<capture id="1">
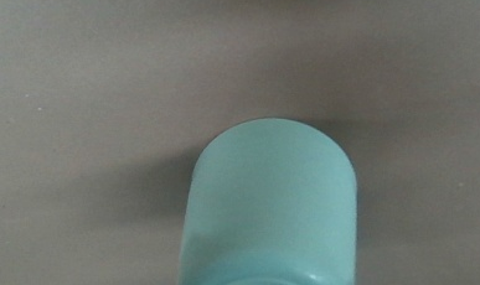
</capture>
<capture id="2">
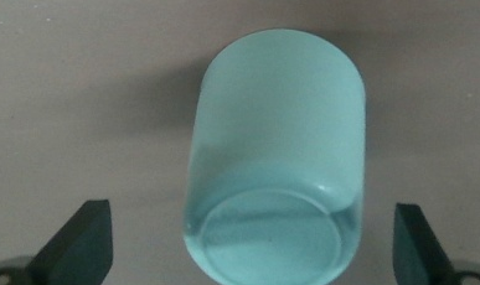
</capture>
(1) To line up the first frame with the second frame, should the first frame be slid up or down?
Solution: up
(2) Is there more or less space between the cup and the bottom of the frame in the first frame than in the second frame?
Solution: less
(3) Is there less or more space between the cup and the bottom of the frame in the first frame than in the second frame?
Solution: less
